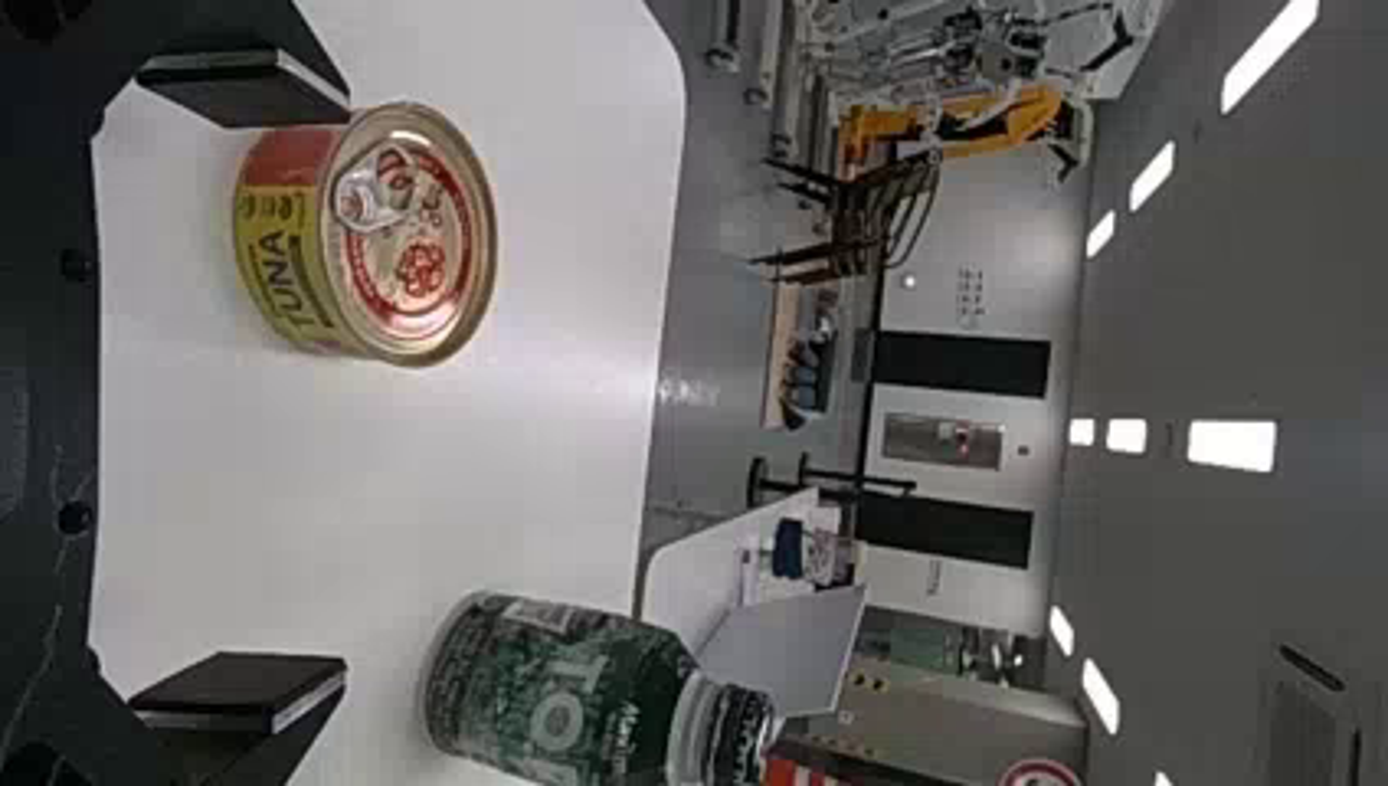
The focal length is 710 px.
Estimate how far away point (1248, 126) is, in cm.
452.8
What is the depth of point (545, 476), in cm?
35.9
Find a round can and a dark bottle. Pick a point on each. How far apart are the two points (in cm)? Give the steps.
Round can: pixel (365, 194), depth ≈ 18.9 cm
Dark bottle: pixel (571, 699), depth ≈ 25.6 cm
Offset in the image plane ≈ 17.0 cm
Depth offset = 25.6 - 18.9 = 6.7 cm
Straight-line distance = sqrt(offset in the image plane^2 + depth offset^2) = sqrt(17.0^2 + 6.7^2) = 18.3 cm
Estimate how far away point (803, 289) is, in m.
5.007
